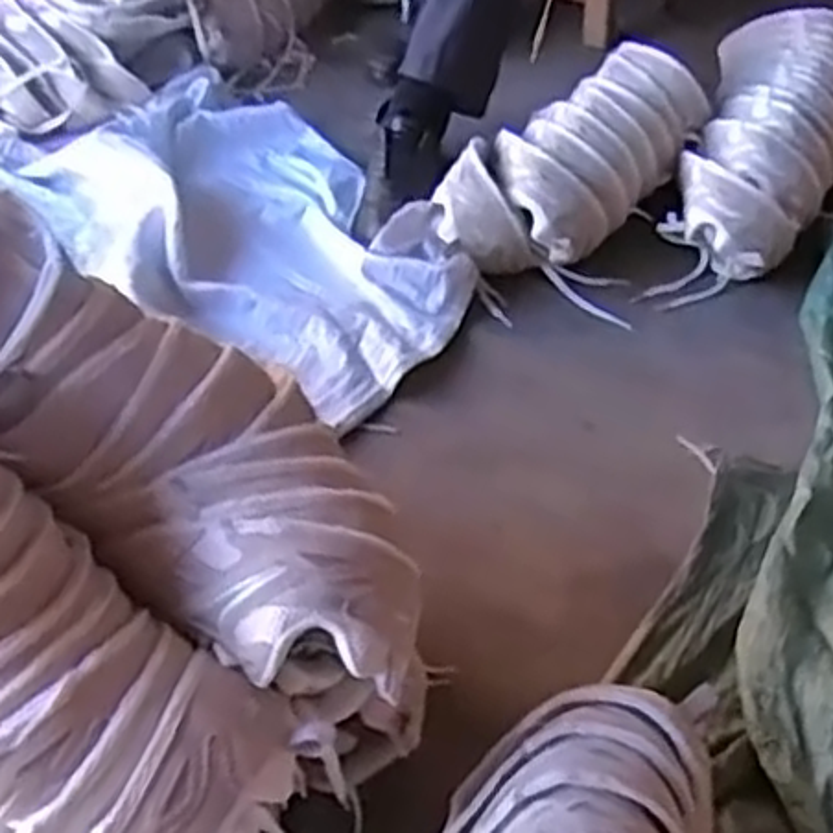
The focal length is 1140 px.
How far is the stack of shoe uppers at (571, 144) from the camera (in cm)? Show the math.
Edges: (446, 241), (691, 72)
Physical size ≈ 35.0 cm
Apparent size = √((691 − 446)² + (241 − 72)²) = 298 px
Depth = focal length × physical size ÷ apparent size = 1140 × 35.0 ÷ 298 = 133.9 cm
